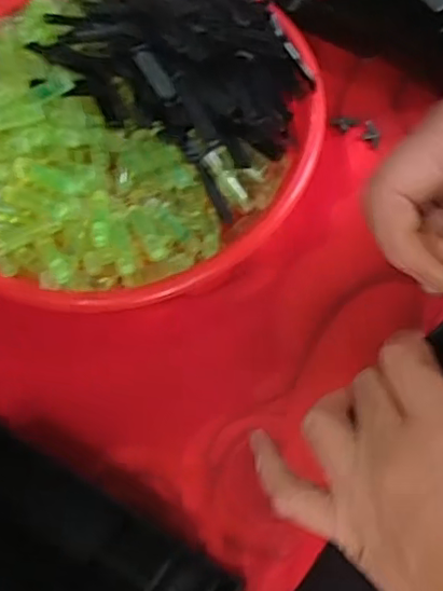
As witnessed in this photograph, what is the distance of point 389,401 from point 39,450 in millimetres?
210

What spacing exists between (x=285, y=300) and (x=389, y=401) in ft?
0.446

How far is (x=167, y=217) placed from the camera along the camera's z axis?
1.334 ft

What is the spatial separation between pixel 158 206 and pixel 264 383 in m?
0.122

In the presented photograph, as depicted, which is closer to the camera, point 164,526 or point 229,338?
point 164,526

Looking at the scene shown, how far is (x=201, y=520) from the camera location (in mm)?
347

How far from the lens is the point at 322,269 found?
38.9 centimetres

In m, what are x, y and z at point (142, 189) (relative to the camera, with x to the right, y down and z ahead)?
(-0.045, -0.062, 0.424)

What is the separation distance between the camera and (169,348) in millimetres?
391

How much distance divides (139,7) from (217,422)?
0.848 feet

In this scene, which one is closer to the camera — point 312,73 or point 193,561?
point 193,561

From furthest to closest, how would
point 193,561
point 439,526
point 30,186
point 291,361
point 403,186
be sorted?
point 30,186 → point 291,361 → point 193,561 → point 403,186 → point 439,526

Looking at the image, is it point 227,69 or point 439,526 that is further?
point 227,69

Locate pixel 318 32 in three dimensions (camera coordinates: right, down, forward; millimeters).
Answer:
(70, -178, 474)

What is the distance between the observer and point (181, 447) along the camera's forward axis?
1.206ft

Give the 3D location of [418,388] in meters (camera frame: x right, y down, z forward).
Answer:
(0.078, 0.037, 0.250)

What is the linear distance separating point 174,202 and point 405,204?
195mm

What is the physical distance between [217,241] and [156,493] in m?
0.153

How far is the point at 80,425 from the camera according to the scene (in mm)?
383

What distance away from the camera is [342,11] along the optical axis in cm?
45.8

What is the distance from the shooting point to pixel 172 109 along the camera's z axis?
1.337 feet

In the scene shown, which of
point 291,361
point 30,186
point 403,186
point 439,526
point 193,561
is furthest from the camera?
point 30,186

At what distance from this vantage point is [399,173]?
25.8cm
